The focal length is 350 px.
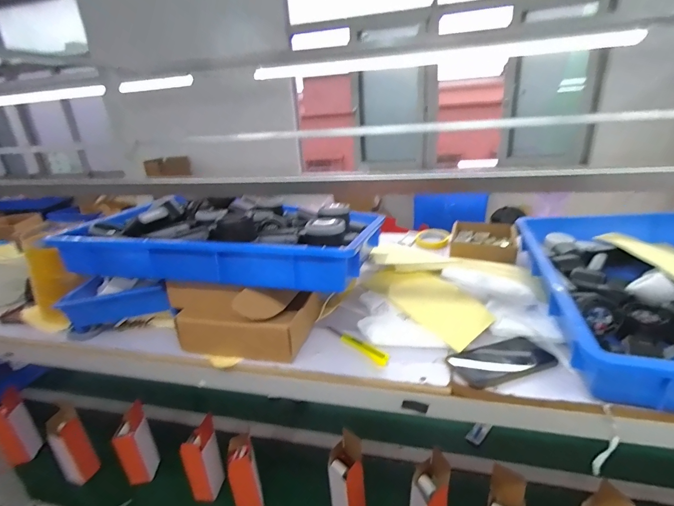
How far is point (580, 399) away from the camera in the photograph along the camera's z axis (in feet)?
1.571

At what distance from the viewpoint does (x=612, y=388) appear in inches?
17.74

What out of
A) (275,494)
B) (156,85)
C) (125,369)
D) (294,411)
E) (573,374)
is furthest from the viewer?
(156,85)

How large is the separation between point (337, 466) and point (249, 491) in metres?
0.233

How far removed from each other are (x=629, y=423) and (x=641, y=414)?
20 millimetres

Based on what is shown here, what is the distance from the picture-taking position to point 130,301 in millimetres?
673

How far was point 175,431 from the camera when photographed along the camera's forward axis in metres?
1.271

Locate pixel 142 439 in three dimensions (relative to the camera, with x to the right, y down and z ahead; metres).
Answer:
(-0.698, 0.670, 1.283)

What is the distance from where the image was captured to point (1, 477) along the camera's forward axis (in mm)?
1041

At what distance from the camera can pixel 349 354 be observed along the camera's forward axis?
1.966 ft

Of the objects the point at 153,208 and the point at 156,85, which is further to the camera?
the point at 156,85

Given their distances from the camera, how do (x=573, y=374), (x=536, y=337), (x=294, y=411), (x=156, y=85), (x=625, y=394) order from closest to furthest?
1. (x=625, y=394)
2. (x=573, y=374)
3. (x=536, y=337)
4. (x=294, y=411)
5. (x=156, y=85)

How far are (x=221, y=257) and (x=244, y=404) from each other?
842 millimetres

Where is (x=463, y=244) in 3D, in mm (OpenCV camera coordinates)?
(333, -23, 931)

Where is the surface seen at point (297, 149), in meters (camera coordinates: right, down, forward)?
(-0.263, -0.681, 2.347)

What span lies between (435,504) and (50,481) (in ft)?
3.739

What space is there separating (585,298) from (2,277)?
118.7 centimetres

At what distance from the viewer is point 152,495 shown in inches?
37.26

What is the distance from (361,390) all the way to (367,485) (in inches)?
24.73

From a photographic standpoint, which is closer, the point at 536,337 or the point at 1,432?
the point at 536,337

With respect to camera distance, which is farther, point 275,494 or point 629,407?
point 275,494

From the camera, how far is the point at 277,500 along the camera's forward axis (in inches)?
40.04

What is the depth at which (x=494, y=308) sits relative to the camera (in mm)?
643
